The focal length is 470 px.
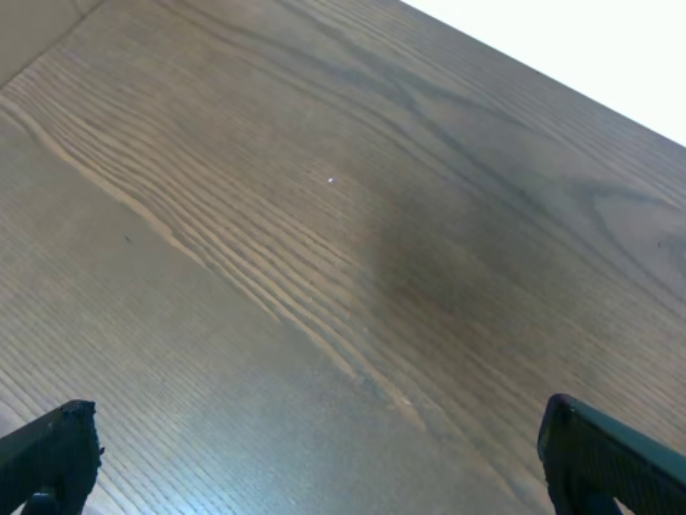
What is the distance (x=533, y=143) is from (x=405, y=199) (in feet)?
0.456

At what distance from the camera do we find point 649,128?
0.463m

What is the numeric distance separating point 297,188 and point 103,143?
194mm

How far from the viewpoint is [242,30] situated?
1.593 ft

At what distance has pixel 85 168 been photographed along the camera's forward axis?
0.418 meters

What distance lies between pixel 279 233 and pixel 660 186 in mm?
350

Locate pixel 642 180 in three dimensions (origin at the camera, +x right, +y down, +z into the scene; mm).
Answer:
(273, -70, 443)

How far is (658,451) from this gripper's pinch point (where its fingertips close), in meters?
0.060

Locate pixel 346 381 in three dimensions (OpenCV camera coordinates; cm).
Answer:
(0.2, 9.7, 36.4)

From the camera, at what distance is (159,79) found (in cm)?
45.8

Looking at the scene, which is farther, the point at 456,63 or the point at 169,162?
the point at 456,63

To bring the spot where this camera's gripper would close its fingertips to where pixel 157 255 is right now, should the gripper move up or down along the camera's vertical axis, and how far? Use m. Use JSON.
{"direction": "up", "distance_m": 0.036}

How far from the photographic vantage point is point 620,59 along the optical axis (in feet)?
1.376

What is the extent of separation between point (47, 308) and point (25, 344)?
33 mm

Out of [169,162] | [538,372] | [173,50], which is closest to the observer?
[538,372]

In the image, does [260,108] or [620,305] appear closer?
[620,305]

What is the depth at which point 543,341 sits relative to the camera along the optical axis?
1.261ft

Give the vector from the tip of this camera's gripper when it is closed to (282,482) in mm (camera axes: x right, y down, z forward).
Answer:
(-37, 131, 240)

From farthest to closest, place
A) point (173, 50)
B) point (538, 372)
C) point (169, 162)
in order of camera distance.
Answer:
1. point (173, 50)
2. point (169, 162)
3. point (538, 372)

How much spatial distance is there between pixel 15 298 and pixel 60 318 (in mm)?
46

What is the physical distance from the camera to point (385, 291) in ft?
1.285

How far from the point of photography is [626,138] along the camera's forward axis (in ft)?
1.506

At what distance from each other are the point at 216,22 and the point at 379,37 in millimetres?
175

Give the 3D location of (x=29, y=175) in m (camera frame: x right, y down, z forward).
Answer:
(-0.295, -0.077, 0.412)

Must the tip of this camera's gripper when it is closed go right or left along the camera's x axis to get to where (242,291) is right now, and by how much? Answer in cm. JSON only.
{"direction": "left", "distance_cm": 7.7}

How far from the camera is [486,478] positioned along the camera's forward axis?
13.59 inches

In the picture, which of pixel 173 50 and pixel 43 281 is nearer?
pixel 43 281
